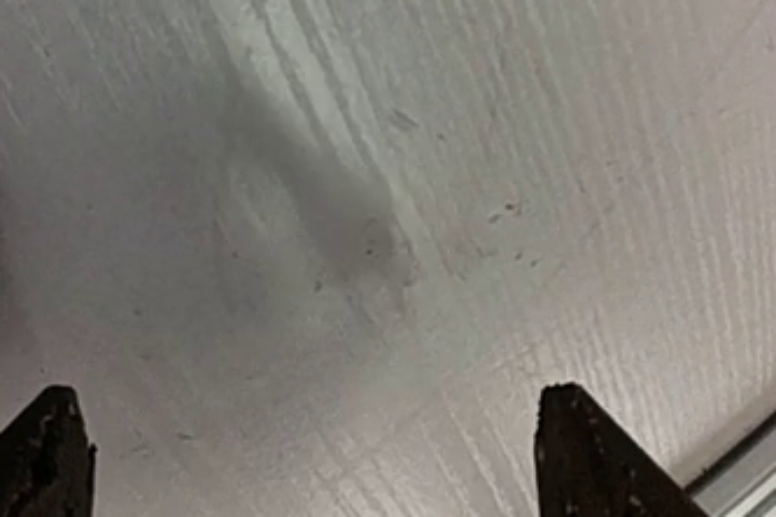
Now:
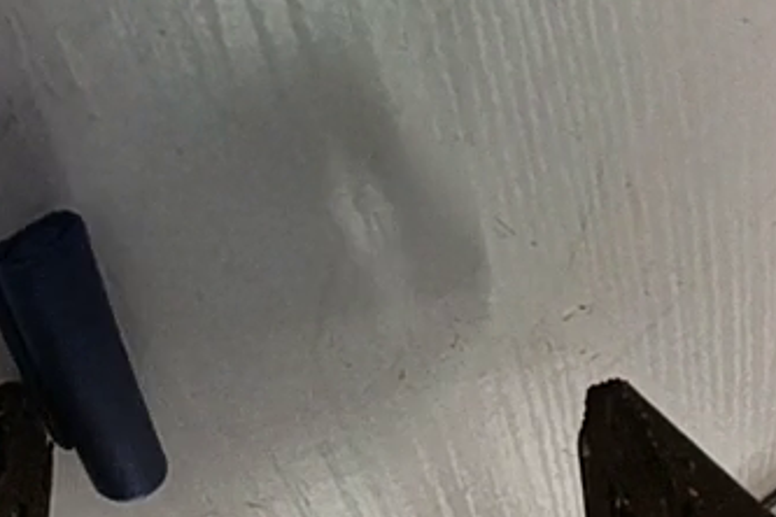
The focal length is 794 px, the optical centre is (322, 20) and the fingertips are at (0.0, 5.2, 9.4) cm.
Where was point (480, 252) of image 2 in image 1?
[381, 148]
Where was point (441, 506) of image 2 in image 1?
[393, 434]
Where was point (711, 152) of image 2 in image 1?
[630, 34]
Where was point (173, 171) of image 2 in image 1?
[42, 71]
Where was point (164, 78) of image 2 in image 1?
out of view
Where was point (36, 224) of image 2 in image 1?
out of view
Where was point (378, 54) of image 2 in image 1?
out of view
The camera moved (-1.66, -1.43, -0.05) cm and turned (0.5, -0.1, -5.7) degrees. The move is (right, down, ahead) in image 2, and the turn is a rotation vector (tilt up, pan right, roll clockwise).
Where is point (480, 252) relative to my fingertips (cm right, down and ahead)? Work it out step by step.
In image 1: (381, 148)
Lens distortion: small
With the camera's turn undone = (381, 148) rotated by (-0.5, 0.1, 5.7) degrees = (369, 160)
Shift in x = 369 - 480 = -111 px
Pixels from centre = 369 - 322 = 47 px
Depth = (focal length · move right - pixels from centre · move ahead) / shift = (794 · (-1.66) - 47 · (-0.05)) / (-111) = (-1318.04 - (-2.35)) / (-111) = -1315.69 / (-111) = 11.9 cm
Right of the camera ≈ 2.5 cm
Down from the camera ≈ 3.6 cm
Offset = (right, down, depth) - fingertips = (2.5, 3.6, 11.9) - (0.0, 5.2, 9.4) = (2.5, -1.6, 2.5) cm
If I closed now, would that point be between the fingertips? no
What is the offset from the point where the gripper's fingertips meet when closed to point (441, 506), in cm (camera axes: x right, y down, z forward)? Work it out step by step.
In image 1: (393, 434)
Lens distortion: too large to triangulate
Depth by eye ≈ 12.4 cm
Right of the camera ≈ 2.1 cm
Down from the camera ≈ 8.8 cm
Offset = (right, down, depth) - fingertips = (2.1, 8.8, 12.4) - (0.0, 5.2, 9.4) = (2.1, 3.6, 3.0) cm
If I closed now, would that point be between the fingertips? no
